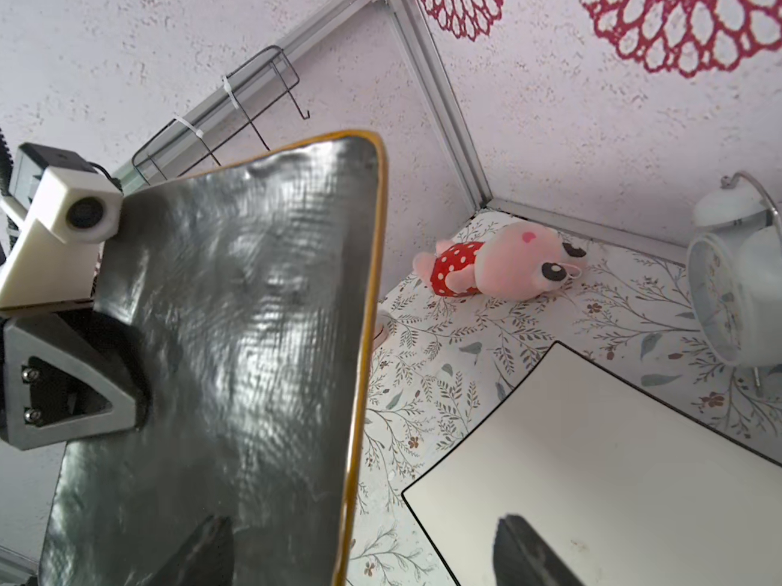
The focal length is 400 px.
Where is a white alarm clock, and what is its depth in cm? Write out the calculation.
Location: (775, 296)
Endpoints: (773, 202), (773, 365)
Size in the image = 365 - 202 = 163 px
Real size ≈ 10.8 cm
Distance = focal length · real size / size in the image = 400 · 10.8 / 163 = 26.5 cm
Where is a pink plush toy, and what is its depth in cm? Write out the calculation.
Location: (515, 266)
Endpoints: (427, 283), (576, 248)
Size in the image = √((576 - 427)² + (283 - 248)²) = 153 px
Real size ≈ 18.6 cm
Distance = focal length · real size / size in the image = 400 · 18.6 / 153 = 48.6 cm
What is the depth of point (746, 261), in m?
0.27
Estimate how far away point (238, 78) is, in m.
0.54
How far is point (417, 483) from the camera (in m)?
0.42
